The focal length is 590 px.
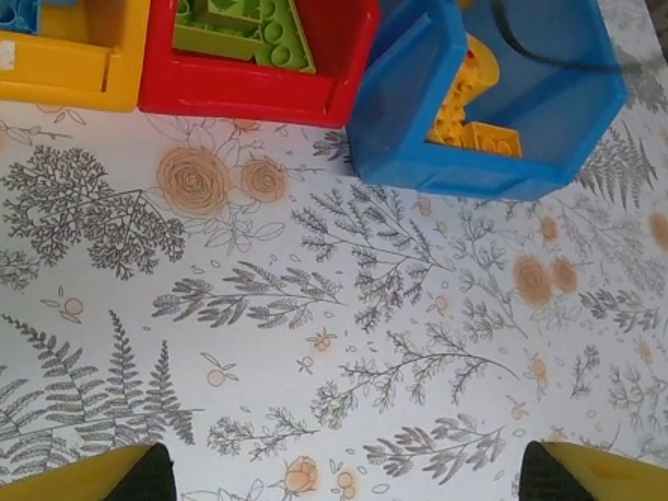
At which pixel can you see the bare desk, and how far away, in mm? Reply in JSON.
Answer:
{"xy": [303, 318], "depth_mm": 322}

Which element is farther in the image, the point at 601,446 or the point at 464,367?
the point at 601,446

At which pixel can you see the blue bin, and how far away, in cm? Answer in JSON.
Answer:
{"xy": [399, 92], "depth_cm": 31.7}

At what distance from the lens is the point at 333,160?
1.211 ft

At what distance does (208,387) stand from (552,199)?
0.33 m

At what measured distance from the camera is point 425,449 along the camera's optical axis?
336 mm

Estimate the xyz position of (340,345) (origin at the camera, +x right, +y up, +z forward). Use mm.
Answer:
(4, -53, 328)

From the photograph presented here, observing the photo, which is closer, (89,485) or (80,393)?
(89,485)

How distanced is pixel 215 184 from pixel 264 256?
0.154 feet

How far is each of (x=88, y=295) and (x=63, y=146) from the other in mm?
74

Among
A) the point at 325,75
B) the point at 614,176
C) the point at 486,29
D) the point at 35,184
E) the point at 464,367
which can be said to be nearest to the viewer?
the point at 35,184

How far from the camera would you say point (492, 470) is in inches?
14.07

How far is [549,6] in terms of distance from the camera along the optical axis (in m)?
0.41

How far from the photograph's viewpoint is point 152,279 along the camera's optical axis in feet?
0.93

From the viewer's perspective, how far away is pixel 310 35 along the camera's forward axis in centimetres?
35.1

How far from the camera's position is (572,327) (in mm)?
444

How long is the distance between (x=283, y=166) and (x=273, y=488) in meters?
0.18

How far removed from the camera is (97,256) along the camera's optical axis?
27.3 centimetres

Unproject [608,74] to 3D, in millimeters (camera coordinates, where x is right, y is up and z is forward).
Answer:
(173, 111, 368)
